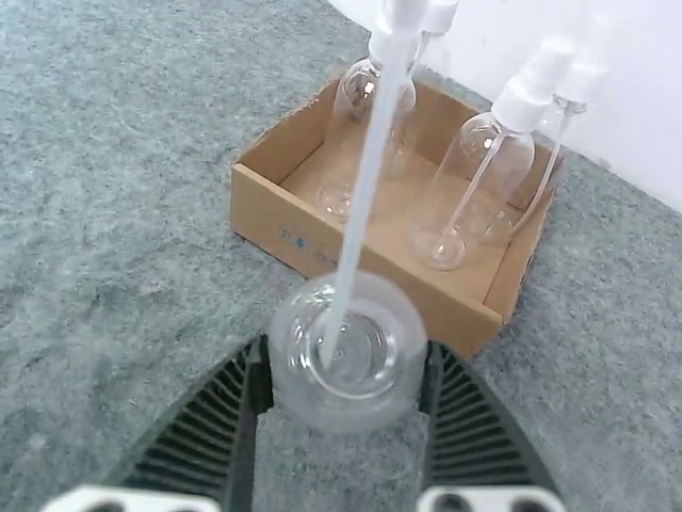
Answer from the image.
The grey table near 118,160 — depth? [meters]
approximately 0.295 meters

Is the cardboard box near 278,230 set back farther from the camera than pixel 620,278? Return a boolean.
false

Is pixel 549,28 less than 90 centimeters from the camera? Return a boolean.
true

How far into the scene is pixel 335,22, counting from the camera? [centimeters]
approximately 45.8 centimeters

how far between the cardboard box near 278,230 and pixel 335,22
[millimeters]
approximately 288 millimeters

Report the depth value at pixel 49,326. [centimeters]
approximately 22.7 centimeters

